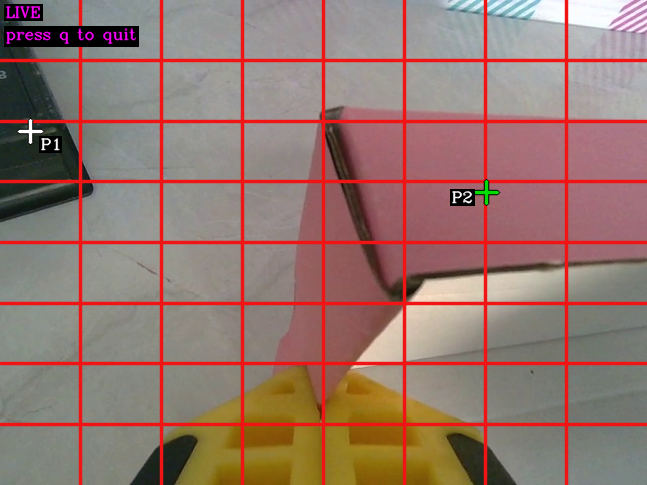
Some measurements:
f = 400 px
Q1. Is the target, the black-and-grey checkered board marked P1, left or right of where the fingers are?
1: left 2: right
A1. 1

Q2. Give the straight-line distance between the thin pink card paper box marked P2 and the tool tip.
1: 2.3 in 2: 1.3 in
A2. 1

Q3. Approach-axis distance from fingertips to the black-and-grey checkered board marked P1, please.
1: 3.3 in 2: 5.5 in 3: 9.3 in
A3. 1

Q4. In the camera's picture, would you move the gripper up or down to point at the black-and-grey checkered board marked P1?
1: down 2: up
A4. 2

